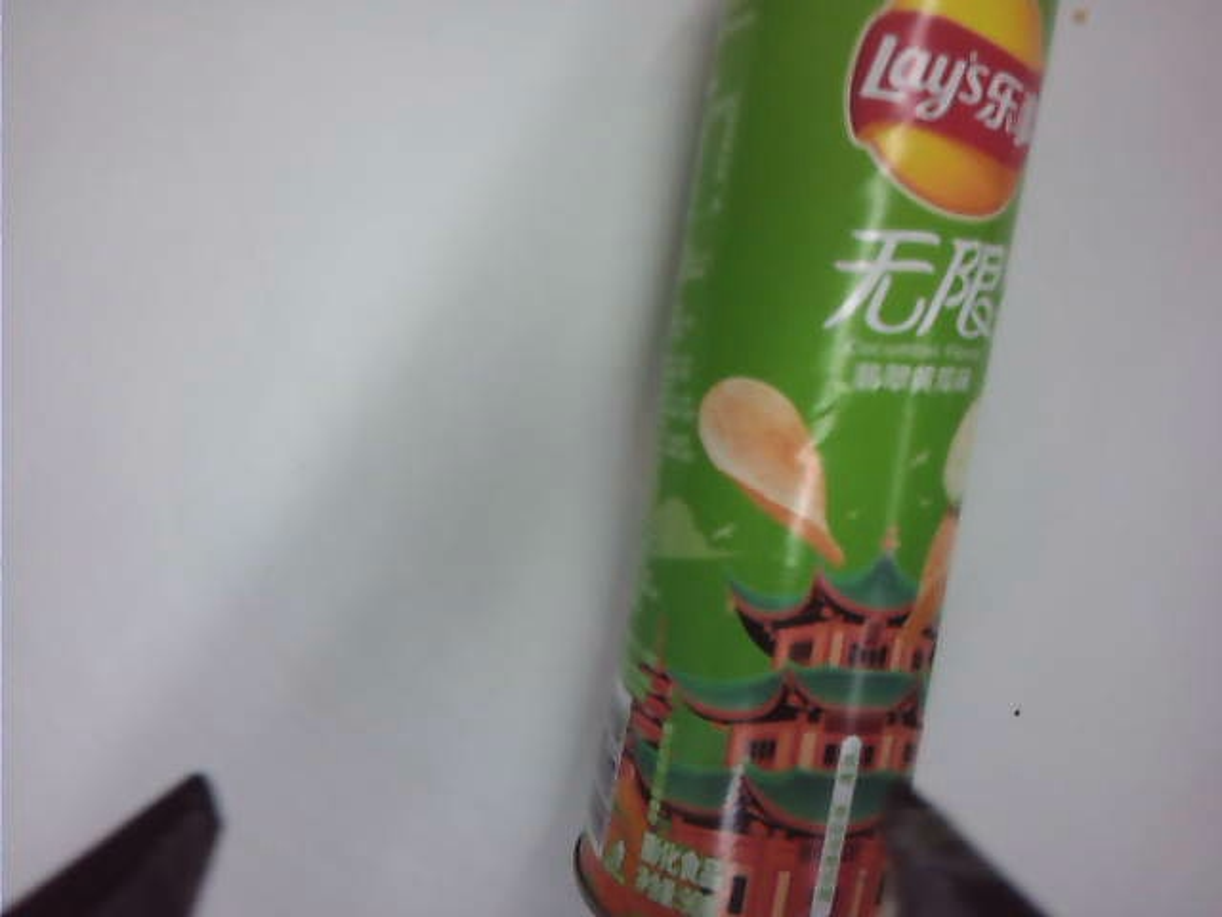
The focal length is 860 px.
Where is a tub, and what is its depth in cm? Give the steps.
Position in the image: (821, 478)
Edge pixels: (660, 429), (963, 482)
Apparent size = sqrt((963 - 660)**2 + (482 - 429)**2) = 308 px
Physical size ~ 5.6 cm
Depth = focal length * physical size / apparent size = 860 * 5.6 / 308 = 15.6 cm
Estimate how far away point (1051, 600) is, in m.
0.221
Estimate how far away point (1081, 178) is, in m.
0.216
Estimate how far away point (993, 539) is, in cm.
22.0
